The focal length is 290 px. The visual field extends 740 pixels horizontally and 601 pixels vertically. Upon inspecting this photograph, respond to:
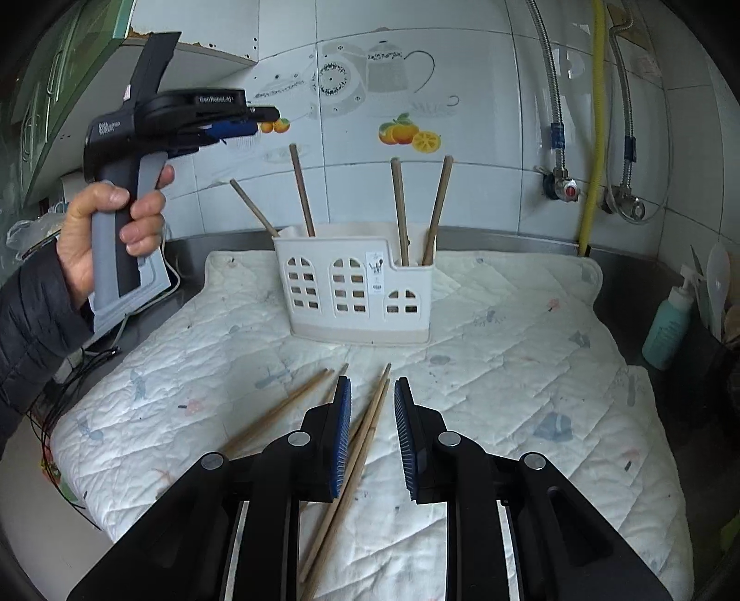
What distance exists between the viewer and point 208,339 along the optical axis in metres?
0.39

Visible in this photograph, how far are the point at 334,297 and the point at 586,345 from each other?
1.184ft

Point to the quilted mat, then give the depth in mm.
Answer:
(508, 369), 306 mm

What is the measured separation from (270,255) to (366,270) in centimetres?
28.4

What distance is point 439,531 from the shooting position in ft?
0.52

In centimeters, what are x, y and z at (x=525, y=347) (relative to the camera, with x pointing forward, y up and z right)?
(33.6, -4.4, 20.8)

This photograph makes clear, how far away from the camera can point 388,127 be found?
0.39 metres

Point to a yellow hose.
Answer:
(600, 138)

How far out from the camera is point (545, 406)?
24.7 cm

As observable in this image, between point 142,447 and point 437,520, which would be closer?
point 437,520

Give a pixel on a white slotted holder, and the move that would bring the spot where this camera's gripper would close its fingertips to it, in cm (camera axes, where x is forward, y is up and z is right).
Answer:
(357, 287), offset (20.2, 6.8, -1.5)

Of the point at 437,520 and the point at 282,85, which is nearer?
the point at 437,520

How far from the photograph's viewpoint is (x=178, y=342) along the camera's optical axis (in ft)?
1.28

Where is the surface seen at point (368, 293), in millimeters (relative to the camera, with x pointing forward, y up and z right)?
(332, 25, 0)

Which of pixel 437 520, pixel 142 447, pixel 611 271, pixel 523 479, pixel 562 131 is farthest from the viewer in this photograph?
pixel 611 271

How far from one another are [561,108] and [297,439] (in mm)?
531

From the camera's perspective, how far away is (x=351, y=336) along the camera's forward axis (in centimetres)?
36.9

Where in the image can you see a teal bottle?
(666, 324)

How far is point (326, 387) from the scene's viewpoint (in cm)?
30.2

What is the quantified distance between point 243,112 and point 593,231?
1.728 feet

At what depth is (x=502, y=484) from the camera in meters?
0.06
